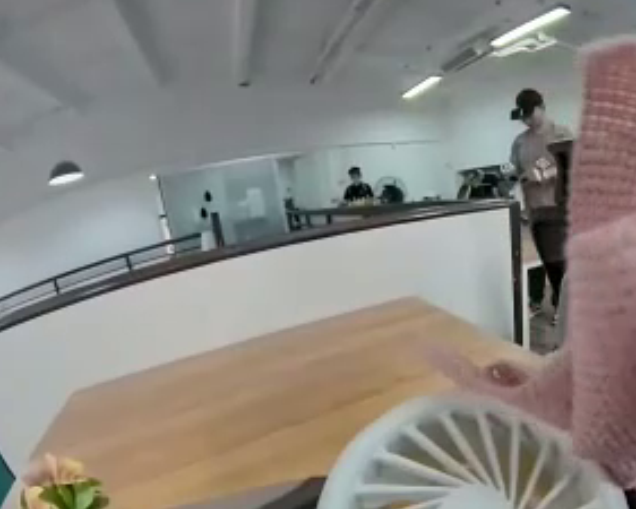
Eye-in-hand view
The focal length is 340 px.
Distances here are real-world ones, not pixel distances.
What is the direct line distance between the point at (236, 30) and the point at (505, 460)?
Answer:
They're about 5184 mm apart.
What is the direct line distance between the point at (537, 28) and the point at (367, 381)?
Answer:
They're about 4300 mm apart.
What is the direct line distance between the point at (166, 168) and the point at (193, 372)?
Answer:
They're about 5714 mm apart.
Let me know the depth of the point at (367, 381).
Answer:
I'd estimate 606 mm.
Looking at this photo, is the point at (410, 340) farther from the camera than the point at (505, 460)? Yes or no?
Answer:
yes
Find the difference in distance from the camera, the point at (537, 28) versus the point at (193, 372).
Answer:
Something like 2155 mm.
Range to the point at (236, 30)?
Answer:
Roughly 4251 mm from the viewpoint.
